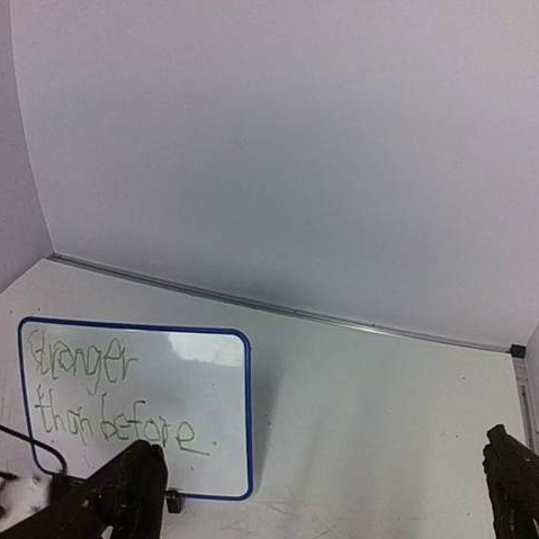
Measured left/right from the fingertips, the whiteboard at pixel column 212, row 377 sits 12.3 centimeters left.
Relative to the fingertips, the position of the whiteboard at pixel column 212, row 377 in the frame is higher.
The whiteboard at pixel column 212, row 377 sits 40.5 centimeters from the camera.
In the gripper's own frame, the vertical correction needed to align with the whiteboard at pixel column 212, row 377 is 19.8 centimeters down.
